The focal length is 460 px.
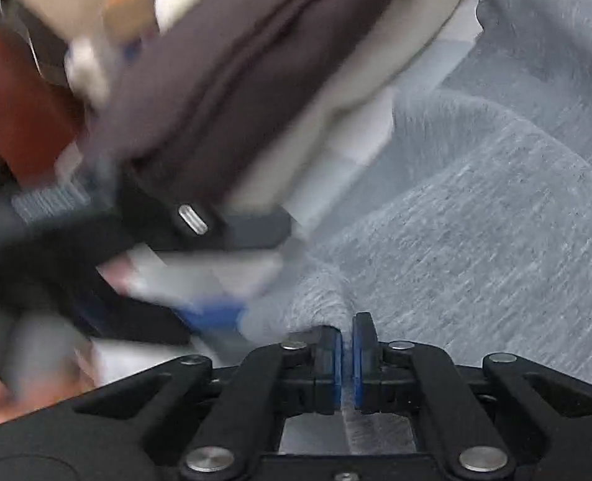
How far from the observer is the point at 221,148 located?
296 mm

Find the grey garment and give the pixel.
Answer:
[570, 194]

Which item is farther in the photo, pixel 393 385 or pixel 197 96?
pixel 197 96

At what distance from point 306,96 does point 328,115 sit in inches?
1.86

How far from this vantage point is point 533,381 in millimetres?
80

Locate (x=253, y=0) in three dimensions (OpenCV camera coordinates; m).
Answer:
(-0.035, -0.176, 0.313)

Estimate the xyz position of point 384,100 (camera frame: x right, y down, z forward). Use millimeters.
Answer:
(72, -115, 367)

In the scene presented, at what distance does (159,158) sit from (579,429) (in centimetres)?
27.3

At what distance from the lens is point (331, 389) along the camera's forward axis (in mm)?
96

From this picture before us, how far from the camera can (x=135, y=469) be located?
0.056 meters

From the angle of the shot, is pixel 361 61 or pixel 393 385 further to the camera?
pixel 361 61

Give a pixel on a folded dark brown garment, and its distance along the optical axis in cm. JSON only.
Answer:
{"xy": [278, 51], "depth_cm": 30.0}

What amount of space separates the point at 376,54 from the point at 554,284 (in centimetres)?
25.8

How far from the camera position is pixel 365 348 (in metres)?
0.108

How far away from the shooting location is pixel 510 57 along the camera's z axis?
0.279 metres

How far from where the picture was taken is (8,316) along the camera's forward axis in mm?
186

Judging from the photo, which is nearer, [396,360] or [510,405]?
[510,405]

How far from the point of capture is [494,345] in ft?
0.587

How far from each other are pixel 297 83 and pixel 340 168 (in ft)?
0.250
